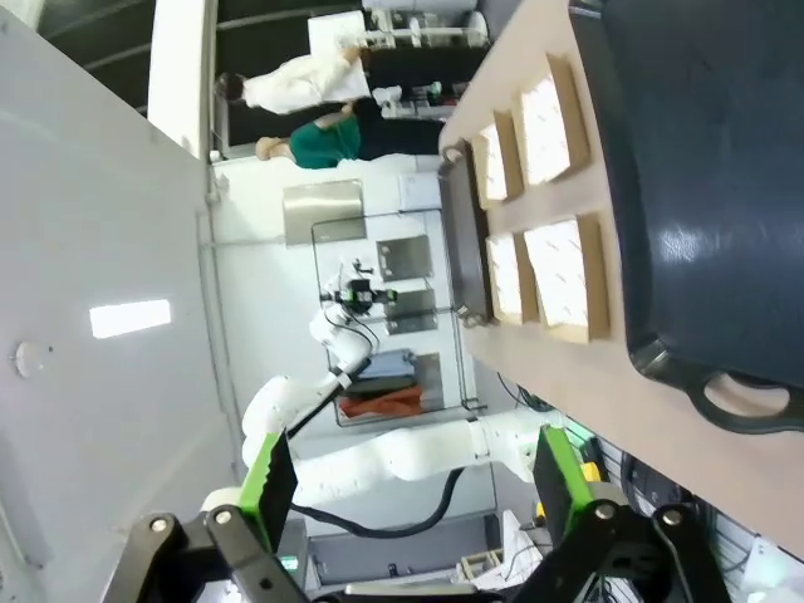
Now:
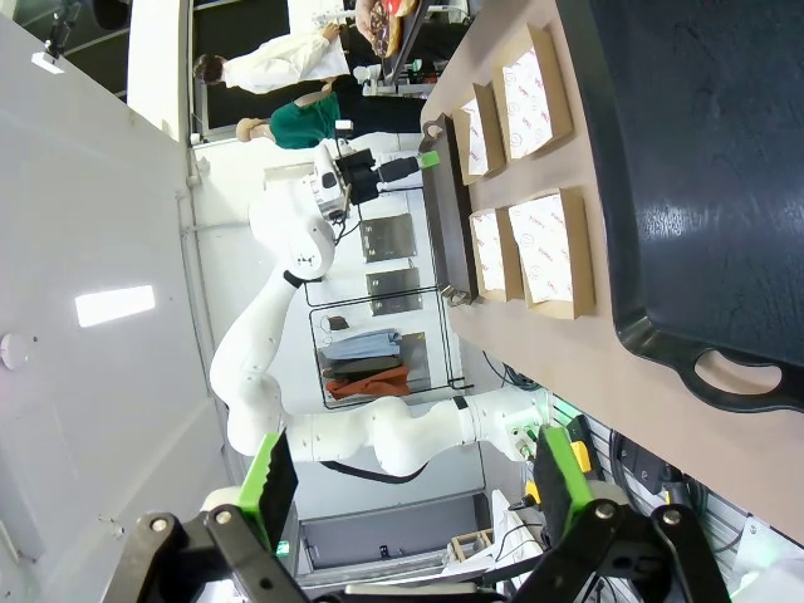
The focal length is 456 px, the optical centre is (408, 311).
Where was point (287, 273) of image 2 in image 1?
moved
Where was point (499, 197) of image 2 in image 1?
[516, 222]
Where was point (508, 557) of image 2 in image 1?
[517, 576]
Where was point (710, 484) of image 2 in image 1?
[718, 505]
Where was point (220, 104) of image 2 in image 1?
[240, 123]
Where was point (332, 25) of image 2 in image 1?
[353, 47]
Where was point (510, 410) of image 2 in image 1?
[523, 431]
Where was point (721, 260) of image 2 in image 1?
[731, 286]
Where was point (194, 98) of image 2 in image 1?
[214, 116]
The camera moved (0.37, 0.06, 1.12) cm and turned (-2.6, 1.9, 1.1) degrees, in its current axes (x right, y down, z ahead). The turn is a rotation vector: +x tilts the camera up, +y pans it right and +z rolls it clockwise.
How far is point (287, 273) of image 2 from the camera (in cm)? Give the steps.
Match in image 1: it moved, so can't triangulate
Depth ≈ 80.2 cm
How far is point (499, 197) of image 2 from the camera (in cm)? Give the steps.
Match in image 1: (516, 222)
Lens distortion: small
Without the rotation = (516, 222) rotated by (2.6, -1.9, -1.1) degrees = (499, 199)
Disparity in y = 199 - 197 = 2 px, too small to triangulate
Depth ≈ 69.4 cm
